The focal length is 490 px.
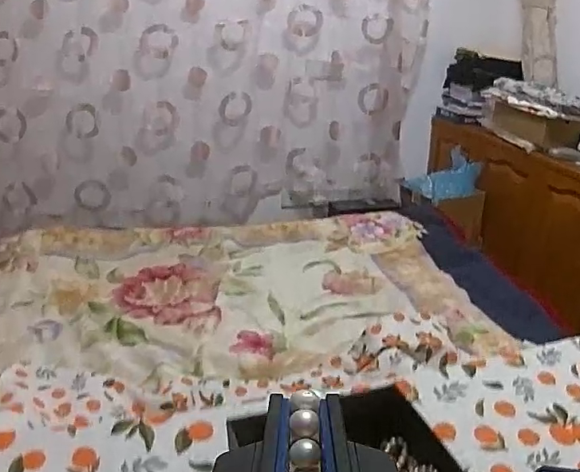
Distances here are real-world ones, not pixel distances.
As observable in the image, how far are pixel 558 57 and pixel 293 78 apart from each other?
1231mm

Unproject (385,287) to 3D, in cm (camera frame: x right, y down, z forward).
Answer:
(23.2, 12.4, 117.0)

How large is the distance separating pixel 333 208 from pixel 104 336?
146.2 centimetres

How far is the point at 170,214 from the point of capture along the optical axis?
212.8 centimetres

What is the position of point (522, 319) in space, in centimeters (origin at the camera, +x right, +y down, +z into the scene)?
(53.9, 18.5, 103.8)

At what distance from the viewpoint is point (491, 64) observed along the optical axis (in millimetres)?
2024

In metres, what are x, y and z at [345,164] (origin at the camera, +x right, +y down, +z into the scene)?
(0.252, -0.330, 2.252)

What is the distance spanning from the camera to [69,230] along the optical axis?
1343mm

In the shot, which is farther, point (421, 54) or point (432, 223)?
point (421, 54)

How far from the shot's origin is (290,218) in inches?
90.54

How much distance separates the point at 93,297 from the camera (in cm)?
108.8

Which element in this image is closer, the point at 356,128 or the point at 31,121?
the point at 31,121

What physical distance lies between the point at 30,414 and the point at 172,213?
1681 millimetres

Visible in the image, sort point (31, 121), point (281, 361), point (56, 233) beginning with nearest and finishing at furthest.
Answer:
point (281, 361) → point (56, 233) → point (31, 121)

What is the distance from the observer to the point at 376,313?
3.476 feet

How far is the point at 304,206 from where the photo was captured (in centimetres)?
229.1

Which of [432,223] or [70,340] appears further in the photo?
[432,223]

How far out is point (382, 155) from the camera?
2274 mm

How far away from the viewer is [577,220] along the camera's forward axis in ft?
4.88

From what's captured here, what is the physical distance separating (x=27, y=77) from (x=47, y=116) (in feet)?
0.62

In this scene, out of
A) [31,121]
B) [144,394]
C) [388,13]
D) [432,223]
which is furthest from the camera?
[388,13]

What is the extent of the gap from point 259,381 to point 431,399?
0.47 metres

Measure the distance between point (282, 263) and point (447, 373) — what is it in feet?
2.83
